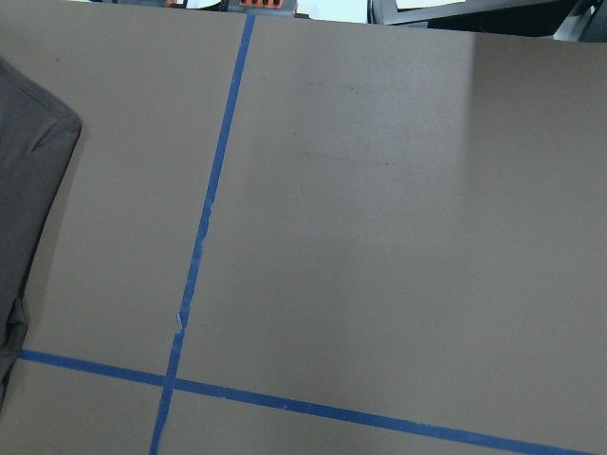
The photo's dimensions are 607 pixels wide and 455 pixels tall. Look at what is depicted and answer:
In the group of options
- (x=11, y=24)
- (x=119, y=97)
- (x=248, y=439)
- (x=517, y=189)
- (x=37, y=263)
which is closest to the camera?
(x=248, y=439)

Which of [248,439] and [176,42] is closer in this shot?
[248,439]

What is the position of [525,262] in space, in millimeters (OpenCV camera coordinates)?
(208, 34, 412)

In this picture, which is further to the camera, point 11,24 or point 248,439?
point 11,24

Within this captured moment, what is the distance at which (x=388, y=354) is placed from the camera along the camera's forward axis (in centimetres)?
40.4

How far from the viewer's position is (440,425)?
1.272 feet

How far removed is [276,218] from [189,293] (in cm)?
11.3

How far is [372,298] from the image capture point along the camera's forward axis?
416mm

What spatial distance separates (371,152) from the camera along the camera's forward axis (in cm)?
44.8

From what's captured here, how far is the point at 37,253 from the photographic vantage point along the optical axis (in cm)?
45.8

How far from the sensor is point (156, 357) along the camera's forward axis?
422mm

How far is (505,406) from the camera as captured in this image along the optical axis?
0.387 meters

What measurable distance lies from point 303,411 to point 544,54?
0.433 m

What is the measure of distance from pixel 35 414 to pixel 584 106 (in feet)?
2.033

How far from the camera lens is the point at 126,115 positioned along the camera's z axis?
0.483m

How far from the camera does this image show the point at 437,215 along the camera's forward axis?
1.405ft

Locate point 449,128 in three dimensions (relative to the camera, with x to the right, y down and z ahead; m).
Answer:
(0.147, -0.100, 0.447)

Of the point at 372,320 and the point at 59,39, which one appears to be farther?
the point at 59,39

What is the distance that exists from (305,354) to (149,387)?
0.499 feet

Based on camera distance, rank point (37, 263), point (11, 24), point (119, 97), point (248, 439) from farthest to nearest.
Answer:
1. point (11, 24)
2. point (119, 97)
3. point (37, 263)
4. point (248, 439)

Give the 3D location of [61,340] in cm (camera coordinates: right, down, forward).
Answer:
(-24.2, 11.4, 43.4)

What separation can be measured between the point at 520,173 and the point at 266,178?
252 mm

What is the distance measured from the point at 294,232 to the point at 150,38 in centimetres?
28.4
